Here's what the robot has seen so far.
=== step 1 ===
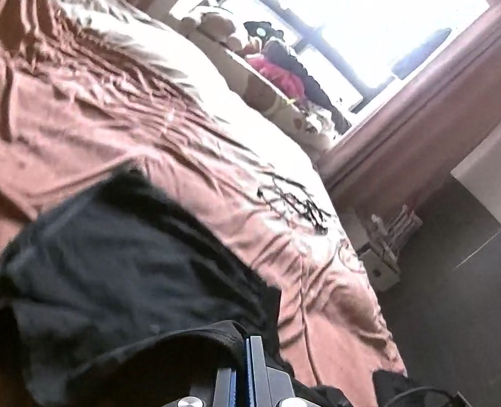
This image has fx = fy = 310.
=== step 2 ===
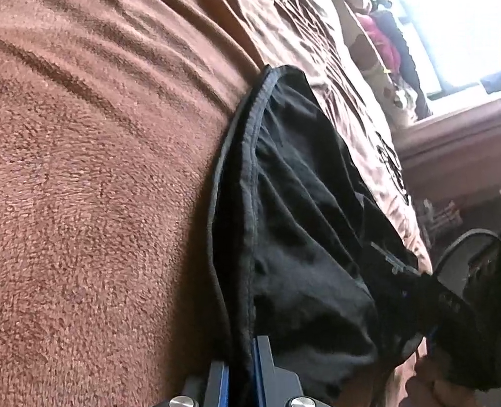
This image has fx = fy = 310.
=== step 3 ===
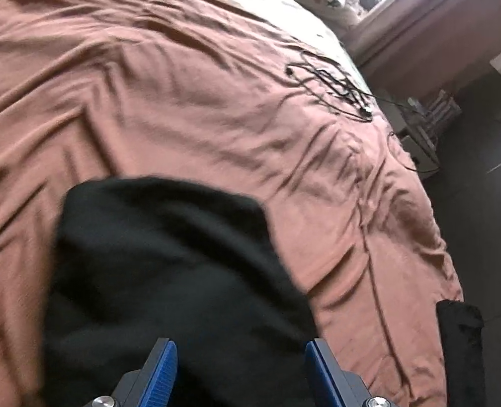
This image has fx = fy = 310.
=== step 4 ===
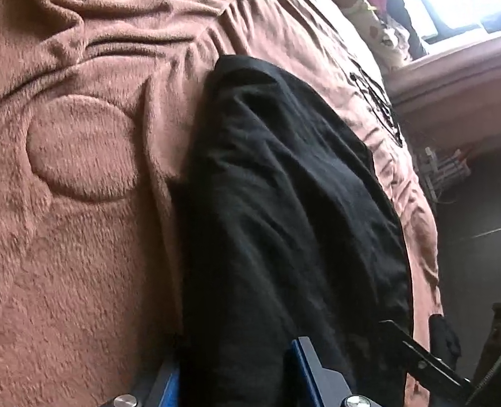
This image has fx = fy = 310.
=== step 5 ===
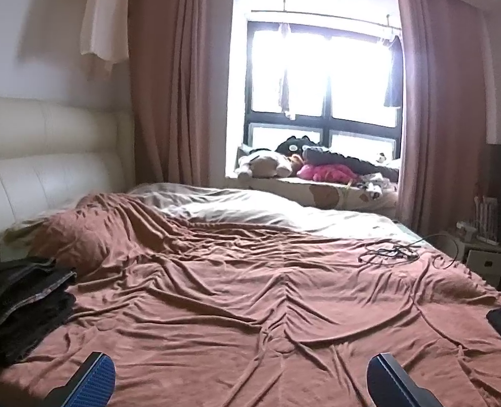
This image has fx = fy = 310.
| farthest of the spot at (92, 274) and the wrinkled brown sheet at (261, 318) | the spot at (92, 274) |
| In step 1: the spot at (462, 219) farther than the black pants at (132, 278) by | 52 in |
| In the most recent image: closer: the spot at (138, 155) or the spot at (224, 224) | the spot at (224, 224) |
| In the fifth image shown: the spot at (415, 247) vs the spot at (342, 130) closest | the spot at (415, 247) |
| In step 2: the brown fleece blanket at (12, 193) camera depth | 3 in |
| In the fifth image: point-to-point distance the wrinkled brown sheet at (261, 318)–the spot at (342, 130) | 100 in |
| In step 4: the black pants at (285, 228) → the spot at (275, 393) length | 3 in |
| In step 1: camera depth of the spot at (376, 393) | 20 in |
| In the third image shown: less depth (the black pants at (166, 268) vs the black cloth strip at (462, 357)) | the black pants |
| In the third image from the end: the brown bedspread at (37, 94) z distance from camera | 9 in |
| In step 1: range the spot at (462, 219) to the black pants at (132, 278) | 78 in |
